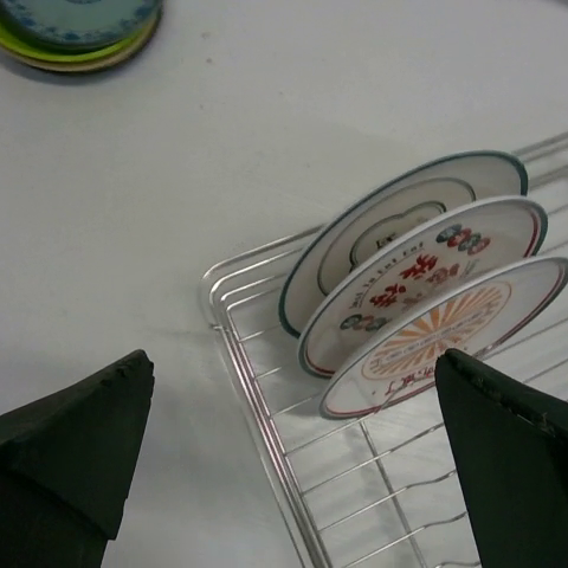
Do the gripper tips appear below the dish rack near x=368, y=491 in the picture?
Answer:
No.
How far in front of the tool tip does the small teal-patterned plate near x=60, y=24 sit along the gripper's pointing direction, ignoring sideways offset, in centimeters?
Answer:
32.2 cm.
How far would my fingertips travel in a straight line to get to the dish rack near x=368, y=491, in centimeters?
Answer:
25.5 cm.
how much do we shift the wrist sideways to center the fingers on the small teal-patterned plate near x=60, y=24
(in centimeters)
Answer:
Left: 18.6 cm.
